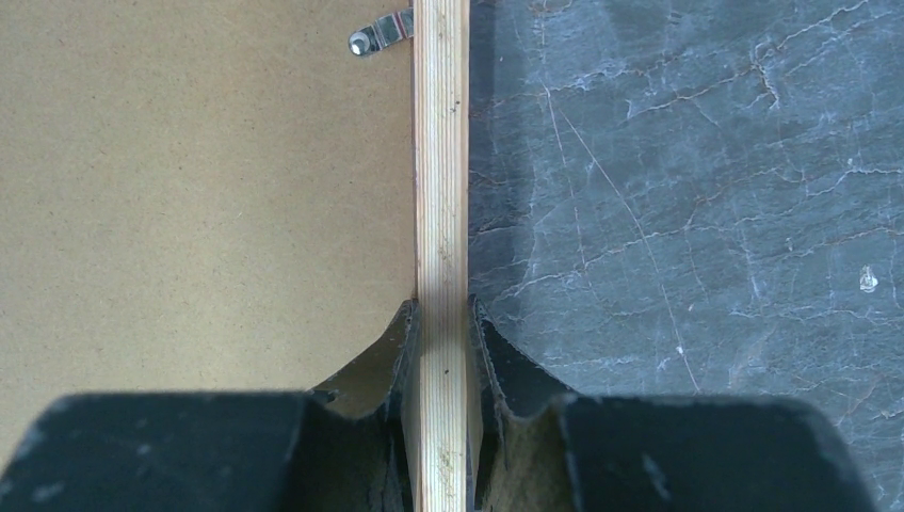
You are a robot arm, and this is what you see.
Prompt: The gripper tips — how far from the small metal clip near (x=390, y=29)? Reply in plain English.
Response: Straight-line range from the fingertips to the small metal clip near (x=390, y=29): 8.8 centimetres.

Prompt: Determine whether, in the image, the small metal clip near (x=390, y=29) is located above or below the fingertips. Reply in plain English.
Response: In the image, the small metal clip near (x=390, y=29) is above the fingertips.

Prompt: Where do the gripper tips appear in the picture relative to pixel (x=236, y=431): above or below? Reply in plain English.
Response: The gripper tips appear above pixel (x=236, y=431) in the picture.

